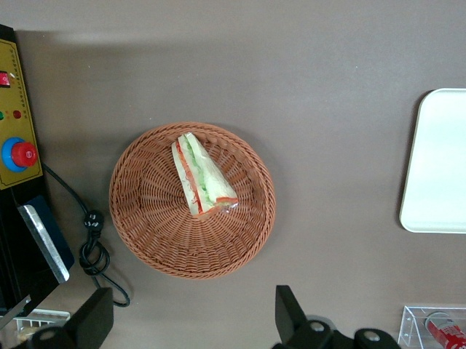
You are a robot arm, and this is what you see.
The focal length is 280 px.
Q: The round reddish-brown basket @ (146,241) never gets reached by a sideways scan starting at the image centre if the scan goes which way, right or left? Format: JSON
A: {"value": "right"}
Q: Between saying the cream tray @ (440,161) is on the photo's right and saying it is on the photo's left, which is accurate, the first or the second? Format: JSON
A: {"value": "the first"}
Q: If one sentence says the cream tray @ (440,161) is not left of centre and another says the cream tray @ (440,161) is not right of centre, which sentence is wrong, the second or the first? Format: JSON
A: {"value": "the second"}
